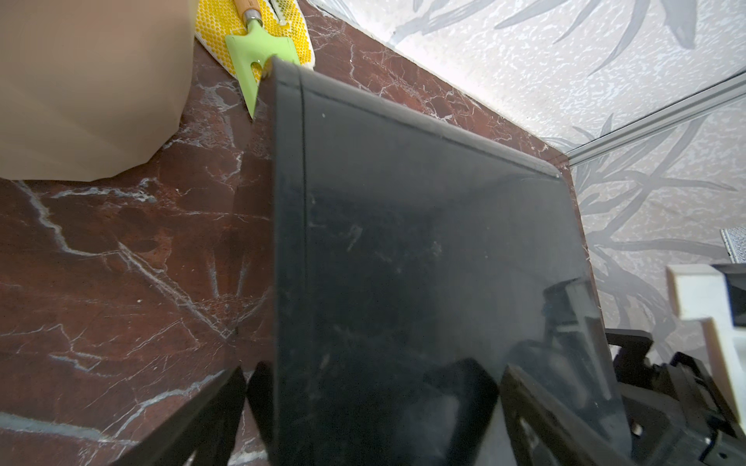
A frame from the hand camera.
### Which direction, right or left, in the camera's frame, would you tell someone to slide the gripper so it sits level with the yellow foam sponge side to side?
a) left
b) right
a

### If the robot turns its camera a little to the right, does the yellow foam sponge move toward the middle of the view?
a) yes
b) no
b

